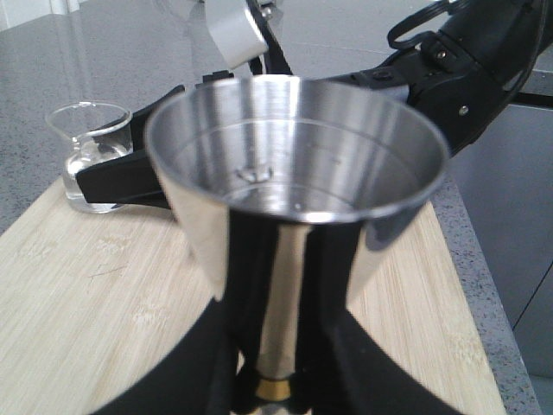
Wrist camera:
### Judging by depth only, is the spot at (428, 116) nearer to the viewer than the spot at (95, 335)? True or false?
False

### Measure the straight-line distance from the spot at (129, 373) to the spot at (95, 335). Reply in plain English.
The distance is about 0.029 m.

### How far into the scene is the spot at (188, 332), counting from the camera? Reply in plain English.
Somewhere near 0.083 m.

### What's the distance to the spot at (129, 373) from the camera position? Reply in plain English.
Depth: 0.194 m.

### Find the distance between the spot at (188, 332) and the spot at (233, 18). Reply in plain English.
Somewhere around 0.176 m.

### Does the spot at (276, 383) fall at a range of less than 0.2 m from the camera? True or false?
True

### Which of the two, the spot at (241, 87) or the spot at (233, 18), is further from the camera? Reply in plain English.
the spot at (233, 18)

